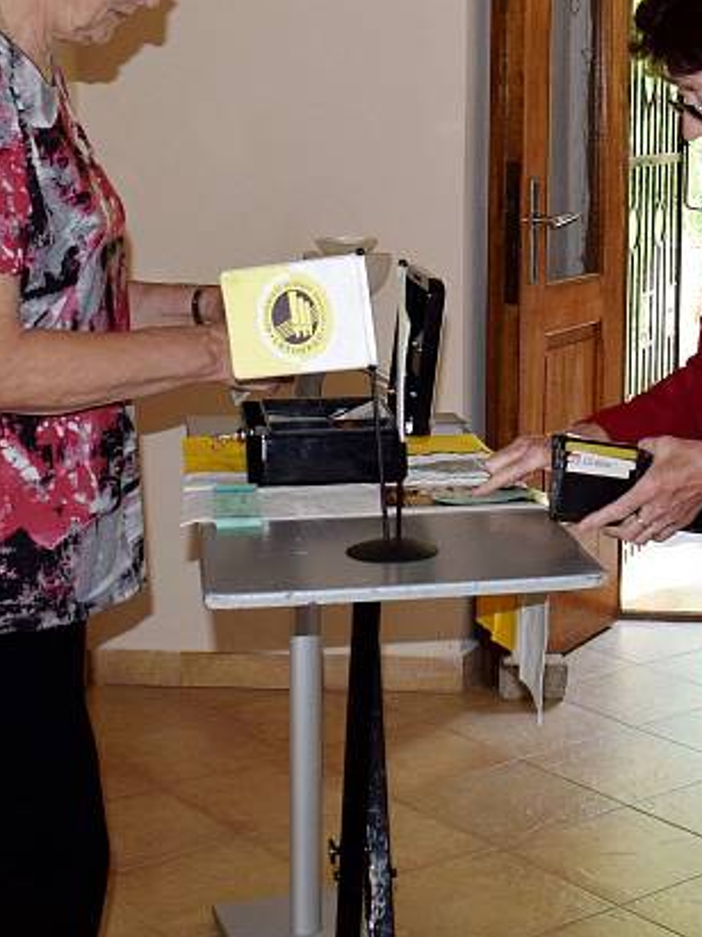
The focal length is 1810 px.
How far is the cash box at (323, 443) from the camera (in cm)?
242.4
